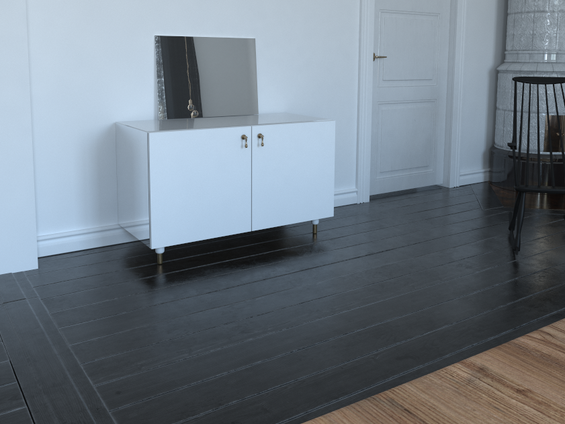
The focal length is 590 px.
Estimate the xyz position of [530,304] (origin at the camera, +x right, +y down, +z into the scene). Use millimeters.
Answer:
(1142, 422, 2785)

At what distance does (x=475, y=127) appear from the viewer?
5.21m

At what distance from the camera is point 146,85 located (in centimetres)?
350

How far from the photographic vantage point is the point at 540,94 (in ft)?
15.6

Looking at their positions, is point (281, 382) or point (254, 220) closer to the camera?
point (281, 382)

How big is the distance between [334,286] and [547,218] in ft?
6.72

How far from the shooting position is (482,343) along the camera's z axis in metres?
2.43

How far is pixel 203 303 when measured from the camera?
2.79m

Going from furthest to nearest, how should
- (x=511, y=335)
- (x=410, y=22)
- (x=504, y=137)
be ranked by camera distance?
(x=504, y=137)
(x=410, y=22)
(x=511, y=335)

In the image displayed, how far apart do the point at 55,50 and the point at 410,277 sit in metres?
2.26

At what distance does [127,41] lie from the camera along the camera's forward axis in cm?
337

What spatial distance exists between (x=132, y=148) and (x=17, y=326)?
109cm

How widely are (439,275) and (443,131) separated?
2.26m

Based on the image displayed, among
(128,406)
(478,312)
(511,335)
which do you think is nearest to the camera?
(128,406)

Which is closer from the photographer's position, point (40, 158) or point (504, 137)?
point (40, 158)

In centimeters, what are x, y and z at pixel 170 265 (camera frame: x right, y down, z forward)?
(-61, 28, 328)

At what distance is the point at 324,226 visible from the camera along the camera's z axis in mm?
3983

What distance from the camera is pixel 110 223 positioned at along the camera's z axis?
3579mm

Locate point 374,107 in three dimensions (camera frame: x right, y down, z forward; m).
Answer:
(0.72, -0.82, 4.58)

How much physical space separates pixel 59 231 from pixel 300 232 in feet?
4.74

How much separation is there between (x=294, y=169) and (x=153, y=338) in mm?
1438

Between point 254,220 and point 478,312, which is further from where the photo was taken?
point 254,220

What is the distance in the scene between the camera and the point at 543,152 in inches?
191
